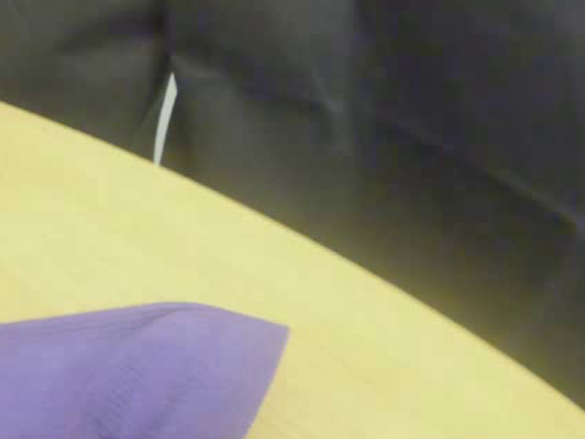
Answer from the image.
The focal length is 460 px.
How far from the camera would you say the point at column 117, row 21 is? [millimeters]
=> 559 mm
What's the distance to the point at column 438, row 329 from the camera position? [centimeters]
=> 25.5 cm
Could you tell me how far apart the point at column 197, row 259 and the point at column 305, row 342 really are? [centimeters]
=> 7.8 cm
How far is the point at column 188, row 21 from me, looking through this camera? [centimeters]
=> 55.5 cm
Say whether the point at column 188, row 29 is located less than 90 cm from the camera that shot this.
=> yes
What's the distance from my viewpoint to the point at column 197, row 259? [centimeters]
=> 24.8 cm
